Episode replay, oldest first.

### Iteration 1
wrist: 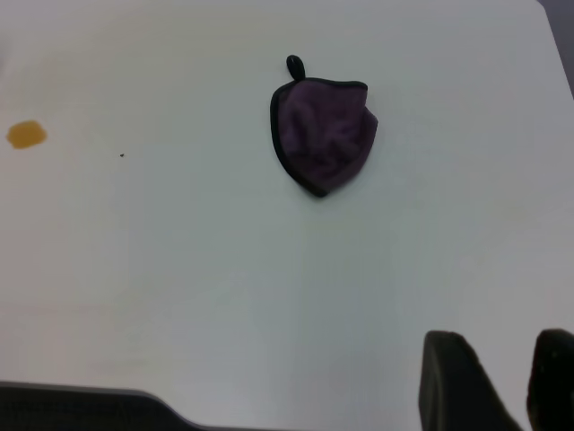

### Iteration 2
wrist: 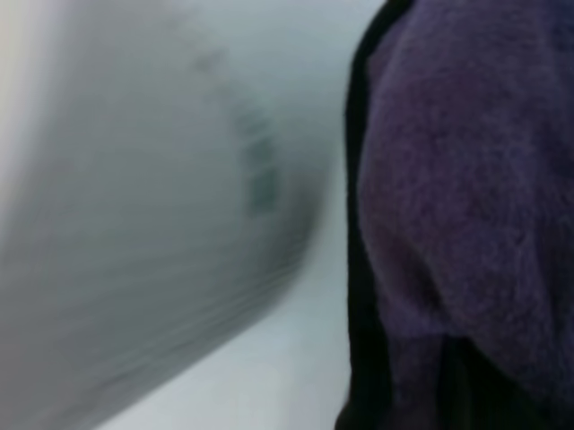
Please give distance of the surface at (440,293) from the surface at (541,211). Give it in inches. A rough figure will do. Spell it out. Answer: one inch
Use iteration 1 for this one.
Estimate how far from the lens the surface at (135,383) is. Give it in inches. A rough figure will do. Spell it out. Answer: eighteen inches
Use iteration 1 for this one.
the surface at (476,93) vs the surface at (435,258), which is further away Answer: the surface at (476,93)
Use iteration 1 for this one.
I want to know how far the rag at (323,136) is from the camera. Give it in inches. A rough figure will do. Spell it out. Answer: twenty-three inches
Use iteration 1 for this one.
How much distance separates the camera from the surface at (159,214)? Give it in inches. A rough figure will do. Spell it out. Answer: twenty-two inches
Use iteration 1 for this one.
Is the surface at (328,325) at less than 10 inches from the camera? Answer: no
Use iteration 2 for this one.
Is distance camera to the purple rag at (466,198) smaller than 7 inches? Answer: yes
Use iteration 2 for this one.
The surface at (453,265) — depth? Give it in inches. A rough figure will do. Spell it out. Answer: four inches
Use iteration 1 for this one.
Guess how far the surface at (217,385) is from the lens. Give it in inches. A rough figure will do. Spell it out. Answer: eighteen inches
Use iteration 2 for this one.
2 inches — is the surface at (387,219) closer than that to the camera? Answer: no
